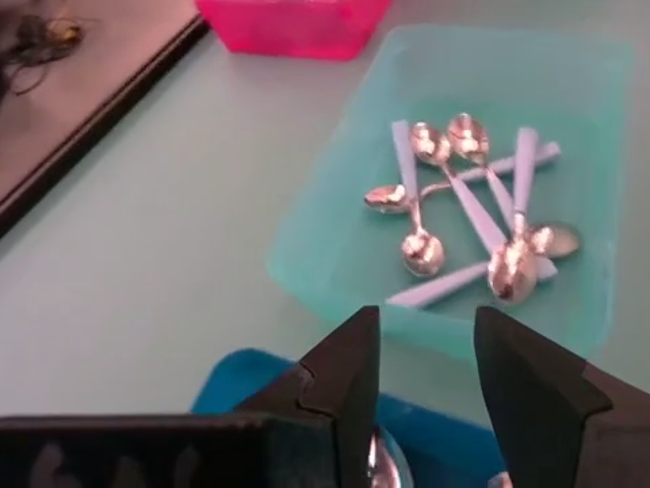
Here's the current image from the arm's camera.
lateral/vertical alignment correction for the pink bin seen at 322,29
77 mm to the left, then 112 mm up
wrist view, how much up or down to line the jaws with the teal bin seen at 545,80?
62 mm up
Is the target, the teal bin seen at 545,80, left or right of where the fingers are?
Right
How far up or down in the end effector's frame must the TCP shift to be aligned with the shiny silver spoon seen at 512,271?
55 mm down
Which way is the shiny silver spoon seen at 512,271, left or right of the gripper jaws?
Right
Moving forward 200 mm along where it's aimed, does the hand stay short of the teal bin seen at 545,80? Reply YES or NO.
YES
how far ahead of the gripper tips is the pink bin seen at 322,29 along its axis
386 mm
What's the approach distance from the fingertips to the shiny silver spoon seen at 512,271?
164 mm
